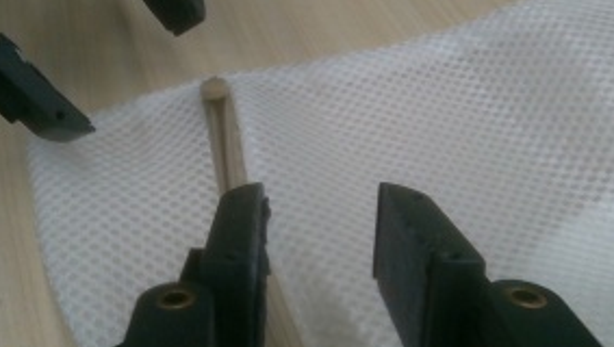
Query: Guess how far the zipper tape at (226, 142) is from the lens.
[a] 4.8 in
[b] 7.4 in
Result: [b] 7.4 in
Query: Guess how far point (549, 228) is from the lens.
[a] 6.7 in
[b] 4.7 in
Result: [a] 6.7 in
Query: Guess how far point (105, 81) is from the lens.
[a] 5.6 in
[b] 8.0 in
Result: [b] 8.0 in
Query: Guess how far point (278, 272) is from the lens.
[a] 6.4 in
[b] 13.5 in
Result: [a] 6.4 in
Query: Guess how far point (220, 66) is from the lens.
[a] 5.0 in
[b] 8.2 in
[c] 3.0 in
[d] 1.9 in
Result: [b] 8.2 in
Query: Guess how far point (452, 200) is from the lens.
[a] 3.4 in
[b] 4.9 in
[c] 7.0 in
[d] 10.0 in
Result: [c] 7.0 in
